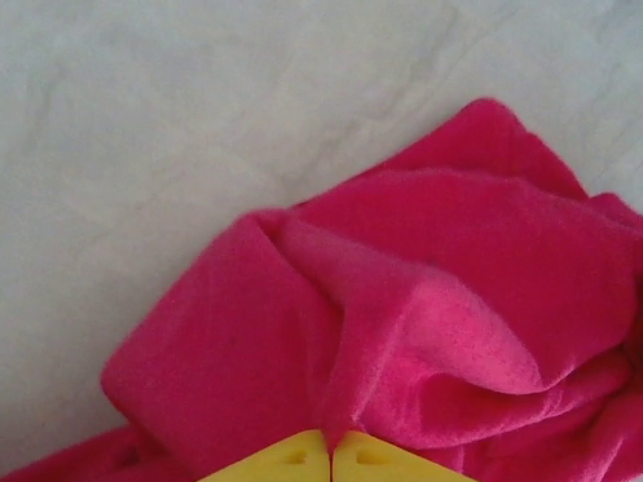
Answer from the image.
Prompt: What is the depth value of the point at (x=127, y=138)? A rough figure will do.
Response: Roughly 22 cm.

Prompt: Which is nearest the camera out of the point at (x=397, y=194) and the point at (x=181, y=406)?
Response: The point at (x=181, y=406) is the nearer one.

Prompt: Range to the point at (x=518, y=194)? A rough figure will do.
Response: I'd say 24 cm.

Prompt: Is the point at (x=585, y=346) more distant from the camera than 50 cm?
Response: No

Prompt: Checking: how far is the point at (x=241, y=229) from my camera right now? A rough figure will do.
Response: Roughly 20 cm from the viewpoint.

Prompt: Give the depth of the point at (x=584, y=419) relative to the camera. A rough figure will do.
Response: 22 cm, roughly.

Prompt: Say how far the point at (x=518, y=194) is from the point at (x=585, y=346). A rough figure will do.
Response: That's roughly 8 cm.

